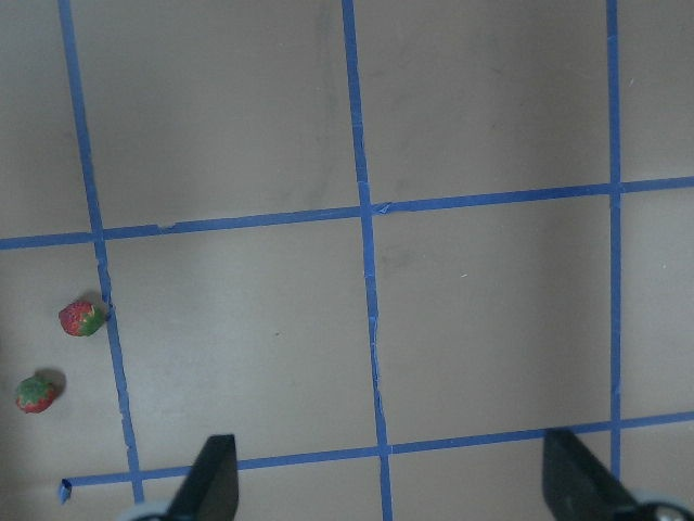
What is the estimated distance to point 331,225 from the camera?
0.468m

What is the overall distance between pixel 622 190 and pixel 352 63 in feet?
0.918

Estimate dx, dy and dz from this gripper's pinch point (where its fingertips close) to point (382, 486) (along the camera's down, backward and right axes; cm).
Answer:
(16.8, -34.5, 2.2)

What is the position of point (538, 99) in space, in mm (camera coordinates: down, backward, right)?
(-150, -461, 174)

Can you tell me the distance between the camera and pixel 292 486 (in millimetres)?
501

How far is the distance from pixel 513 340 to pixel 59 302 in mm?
432

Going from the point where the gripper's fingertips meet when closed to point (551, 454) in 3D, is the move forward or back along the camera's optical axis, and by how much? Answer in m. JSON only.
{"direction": "back", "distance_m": 0.020}

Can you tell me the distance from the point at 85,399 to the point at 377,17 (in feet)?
1.465

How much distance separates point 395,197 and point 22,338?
0.373m

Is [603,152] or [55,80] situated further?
[603,152]

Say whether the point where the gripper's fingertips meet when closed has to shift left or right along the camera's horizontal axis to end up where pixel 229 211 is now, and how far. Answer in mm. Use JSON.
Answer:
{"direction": "left", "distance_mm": 122}

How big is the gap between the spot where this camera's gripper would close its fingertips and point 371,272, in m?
0.319

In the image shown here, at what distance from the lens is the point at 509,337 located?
491 mm

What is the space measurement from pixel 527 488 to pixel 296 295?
1.014ft

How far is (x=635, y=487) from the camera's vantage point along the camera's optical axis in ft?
1.705

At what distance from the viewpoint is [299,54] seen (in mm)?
446

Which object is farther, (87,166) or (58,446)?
(58,446)

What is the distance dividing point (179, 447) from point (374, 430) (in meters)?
0.191

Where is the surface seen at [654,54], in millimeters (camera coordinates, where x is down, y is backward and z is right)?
(-191, -460, 281)

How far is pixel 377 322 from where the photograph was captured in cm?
48.3

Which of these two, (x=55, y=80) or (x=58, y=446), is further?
(x=58, y=446)

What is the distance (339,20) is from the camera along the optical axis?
0.444 m

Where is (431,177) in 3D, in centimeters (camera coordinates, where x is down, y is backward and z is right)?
(-7.9, -46.6, 7.6)

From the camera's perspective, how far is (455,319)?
0.486 m

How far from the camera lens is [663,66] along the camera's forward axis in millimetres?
462
